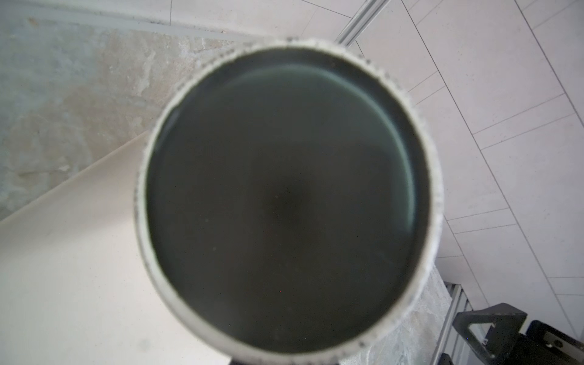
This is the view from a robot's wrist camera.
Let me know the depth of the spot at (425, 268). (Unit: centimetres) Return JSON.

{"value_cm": 6.4}

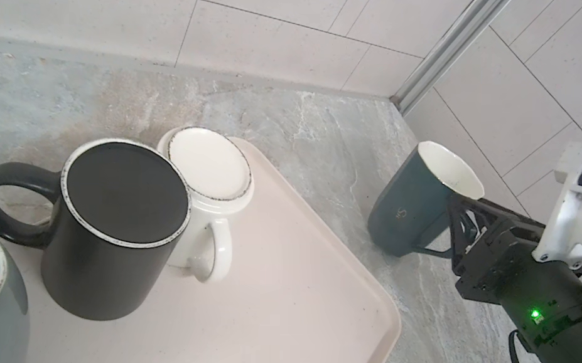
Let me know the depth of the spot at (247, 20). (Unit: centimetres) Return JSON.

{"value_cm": 56.1}

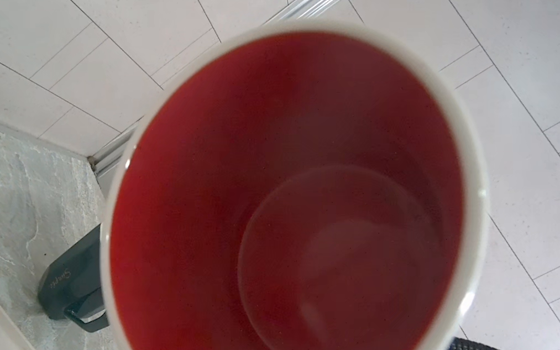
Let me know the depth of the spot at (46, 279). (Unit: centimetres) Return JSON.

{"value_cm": 37.9}

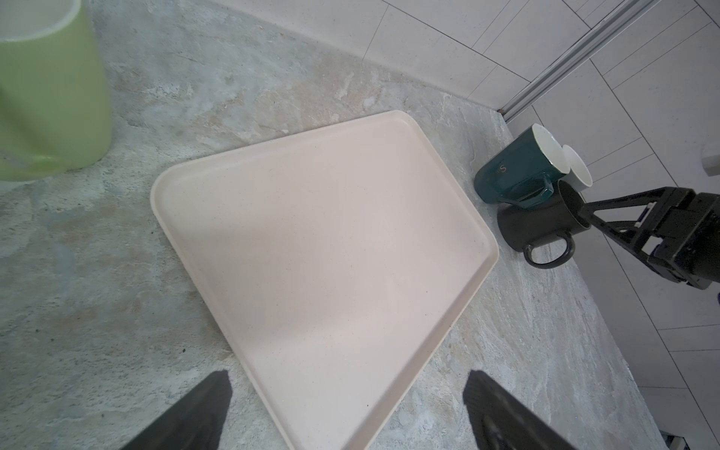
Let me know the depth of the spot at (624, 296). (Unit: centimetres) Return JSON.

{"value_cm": 52.8}

